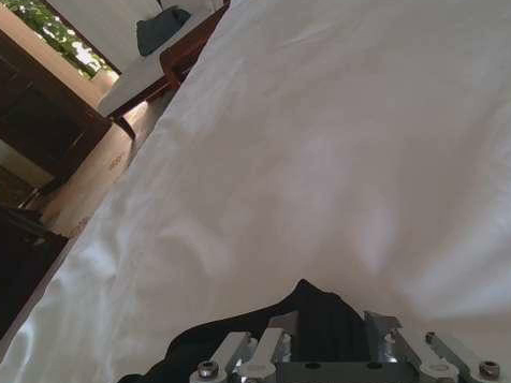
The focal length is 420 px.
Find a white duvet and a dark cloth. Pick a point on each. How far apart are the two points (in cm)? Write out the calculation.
White duvet: pixel (426, 143), depth ≈ 28.9 cm
Dark cloth: pixel (154, 32), depth ≈ 327.6 cm
Offset in the image plane ≈ 199.0 cm
Depth offset = 327.6 − 28.9 = 298.7 cm
Total distance = √(offset in the image plane² + depth offset²) = √(199.0² + 298.7²) = 358.9 cm
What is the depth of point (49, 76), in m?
4.305
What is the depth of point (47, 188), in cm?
448.5
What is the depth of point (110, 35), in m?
3.782
